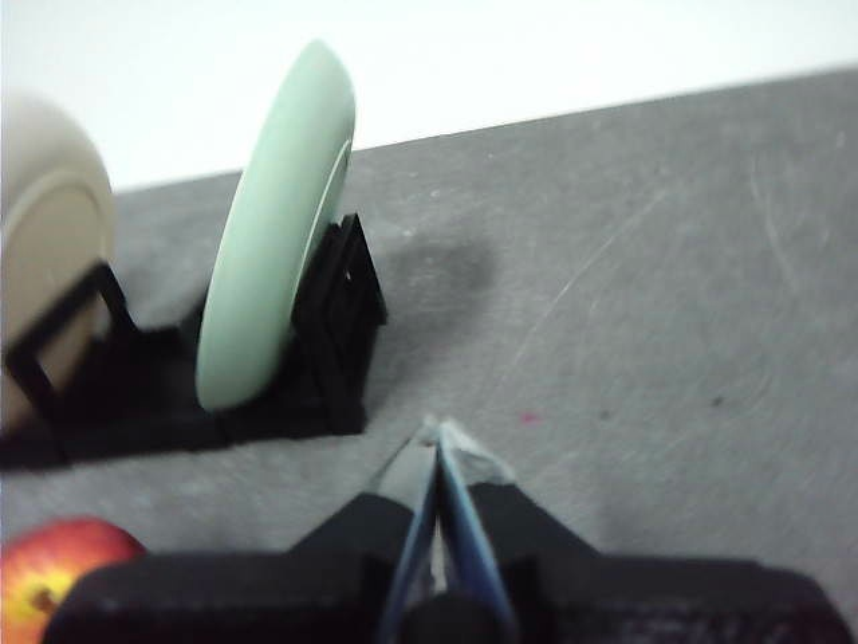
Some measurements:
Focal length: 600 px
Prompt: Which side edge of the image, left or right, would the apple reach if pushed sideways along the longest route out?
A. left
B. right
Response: B. right

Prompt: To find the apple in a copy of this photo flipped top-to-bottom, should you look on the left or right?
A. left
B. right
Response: A. left

